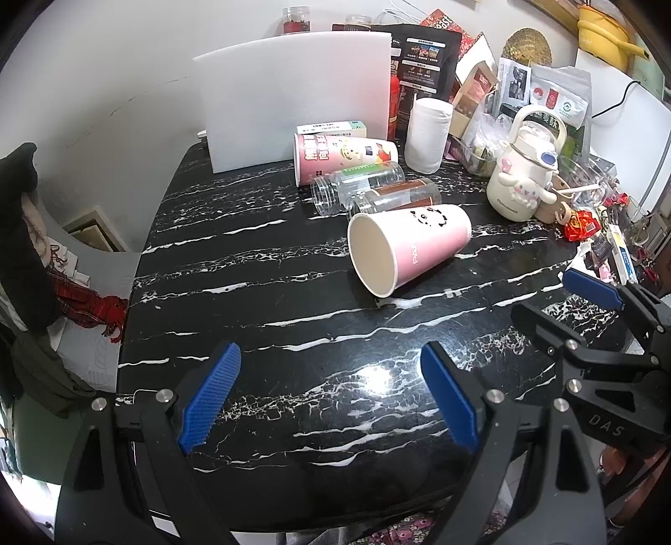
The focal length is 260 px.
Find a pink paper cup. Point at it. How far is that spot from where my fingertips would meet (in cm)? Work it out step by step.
Where the fingertips would meet: at (330, 335), depth: about 13.1 cm
Pink paper cup: at (394, 247), depth: about 22.5 cm
Forward = object depth - fingertip depth = 22.5 - 13.1 = 9.4 cm
Right of the fingertips: about 5.7 cm
Down from the fingertips: about -5.4 cm
Distance = sqrt(forward^2 + right^2 + down^2) = sqrt(9.4^2 + 5.7^2 + (-5.4)^2) = 12.2 cm
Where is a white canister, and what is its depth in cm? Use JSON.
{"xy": [432, 114], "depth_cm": 34.7}
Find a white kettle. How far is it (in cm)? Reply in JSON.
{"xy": [525, 169], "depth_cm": 28.0}
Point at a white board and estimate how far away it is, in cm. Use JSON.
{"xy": [262, 87], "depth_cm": 36.5}
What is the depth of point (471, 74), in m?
0.333
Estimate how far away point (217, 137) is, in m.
0.417
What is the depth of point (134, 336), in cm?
25.7
